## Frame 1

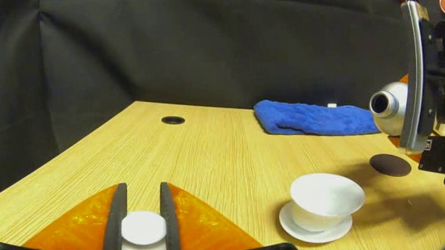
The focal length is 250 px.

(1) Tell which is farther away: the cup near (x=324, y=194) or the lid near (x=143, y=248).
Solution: the cup
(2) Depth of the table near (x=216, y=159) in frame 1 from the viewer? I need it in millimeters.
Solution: around 435 mm
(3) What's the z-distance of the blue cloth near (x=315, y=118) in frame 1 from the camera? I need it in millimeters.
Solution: around 598 mm
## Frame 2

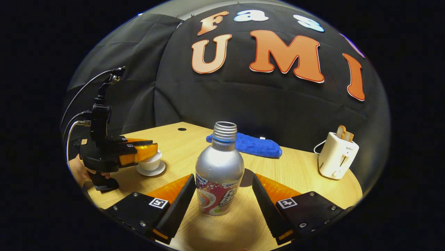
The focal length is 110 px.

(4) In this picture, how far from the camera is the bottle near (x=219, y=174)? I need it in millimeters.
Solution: around 100 mm
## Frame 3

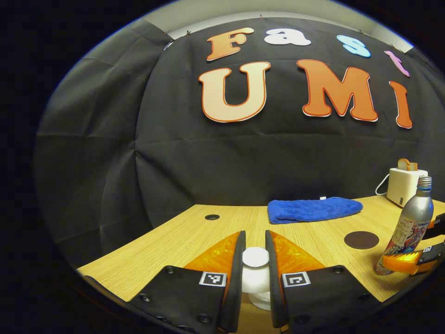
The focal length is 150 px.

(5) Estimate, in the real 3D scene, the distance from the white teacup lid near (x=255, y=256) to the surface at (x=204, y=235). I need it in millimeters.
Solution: around 342 mm
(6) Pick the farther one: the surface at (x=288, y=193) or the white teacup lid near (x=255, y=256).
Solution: the surface at (x=288, y=193)
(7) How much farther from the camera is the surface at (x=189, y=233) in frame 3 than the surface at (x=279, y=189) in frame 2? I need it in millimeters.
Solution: 306 mm
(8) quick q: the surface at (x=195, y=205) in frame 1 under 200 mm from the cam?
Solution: yes
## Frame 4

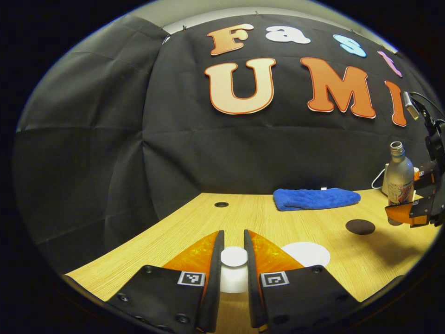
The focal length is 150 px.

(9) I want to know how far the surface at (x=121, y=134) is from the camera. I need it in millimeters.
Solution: around 515 mm
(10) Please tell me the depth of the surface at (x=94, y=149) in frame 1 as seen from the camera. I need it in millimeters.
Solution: around 401 mm
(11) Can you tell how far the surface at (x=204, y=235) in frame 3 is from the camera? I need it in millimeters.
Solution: around 388 mm
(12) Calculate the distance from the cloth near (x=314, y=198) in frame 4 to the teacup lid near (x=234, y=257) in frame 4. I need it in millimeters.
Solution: around 502 mm
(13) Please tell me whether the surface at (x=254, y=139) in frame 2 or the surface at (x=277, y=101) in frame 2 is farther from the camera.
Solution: the surface at (x=254, y=139) in frame 2
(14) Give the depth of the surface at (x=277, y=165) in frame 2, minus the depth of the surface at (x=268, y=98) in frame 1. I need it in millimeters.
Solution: -385 mm
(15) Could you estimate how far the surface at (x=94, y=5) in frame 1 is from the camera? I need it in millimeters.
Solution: around 544 mm
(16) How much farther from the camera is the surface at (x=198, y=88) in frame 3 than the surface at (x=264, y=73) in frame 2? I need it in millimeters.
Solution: 215 mm
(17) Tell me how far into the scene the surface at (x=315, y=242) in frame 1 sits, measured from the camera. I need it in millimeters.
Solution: around 223 mm
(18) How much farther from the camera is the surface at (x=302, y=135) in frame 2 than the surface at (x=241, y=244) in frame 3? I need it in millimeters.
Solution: 317 mm
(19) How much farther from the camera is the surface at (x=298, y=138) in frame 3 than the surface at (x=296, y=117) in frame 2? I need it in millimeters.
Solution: 105 mm
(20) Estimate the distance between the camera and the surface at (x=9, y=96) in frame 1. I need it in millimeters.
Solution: around 438 mm
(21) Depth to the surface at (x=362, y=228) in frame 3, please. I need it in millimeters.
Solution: around 238 mm
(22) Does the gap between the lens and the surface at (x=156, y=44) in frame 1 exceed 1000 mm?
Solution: no
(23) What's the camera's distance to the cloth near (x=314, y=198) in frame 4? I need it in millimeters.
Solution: around 461 mm
